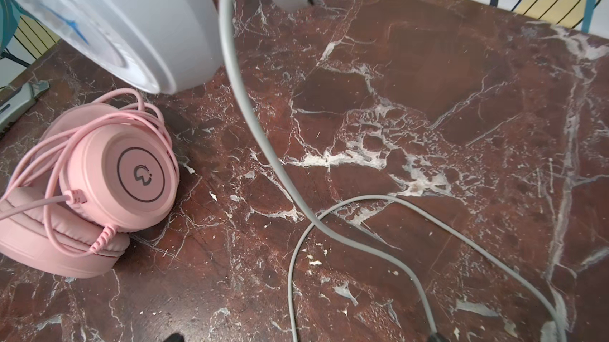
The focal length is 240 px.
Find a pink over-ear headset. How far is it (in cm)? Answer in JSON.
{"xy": [100, 164], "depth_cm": 20.4}
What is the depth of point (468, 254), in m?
0.228
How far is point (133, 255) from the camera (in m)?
0.280
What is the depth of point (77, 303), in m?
0.271
